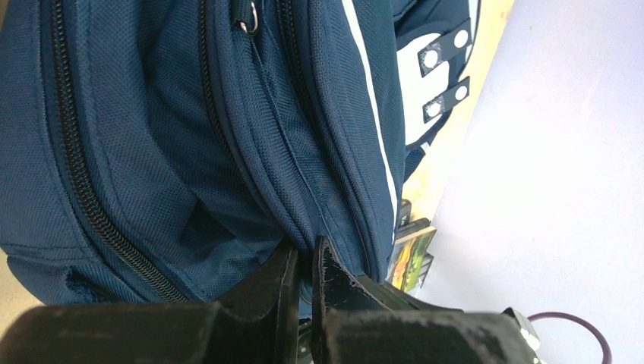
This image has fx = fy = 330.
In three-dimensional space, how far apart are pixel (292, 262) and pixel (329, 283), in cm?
2.4cm
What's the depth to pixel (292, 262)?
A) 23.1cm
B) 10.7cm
B)
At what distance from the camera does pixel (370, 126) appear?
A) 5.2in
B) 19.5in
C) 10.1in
A)
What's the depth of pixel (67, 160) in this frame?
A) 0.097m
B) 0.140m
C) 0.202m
A)
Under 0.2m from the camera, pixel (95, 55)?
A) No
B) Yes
B)
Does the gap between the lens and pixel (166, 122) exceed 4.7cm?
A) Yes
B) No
A)
